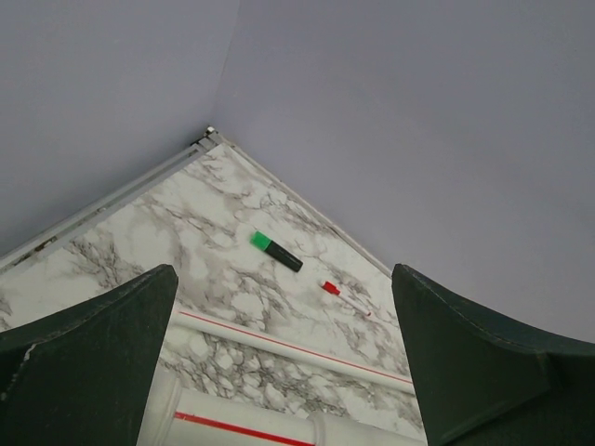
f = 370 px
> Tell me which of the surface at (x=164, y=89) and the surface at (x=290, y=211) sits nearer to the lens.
The surface at (x=164, y=89).
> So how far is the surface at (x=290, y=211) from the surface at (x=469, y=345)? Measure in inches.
Around 26.3 inches.
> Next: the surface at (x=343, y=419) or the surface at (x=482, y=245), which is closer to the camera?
The surface at (x=343, y=419).
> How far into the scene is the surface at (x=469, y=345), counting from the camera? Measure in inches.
Around 3.2 inches.
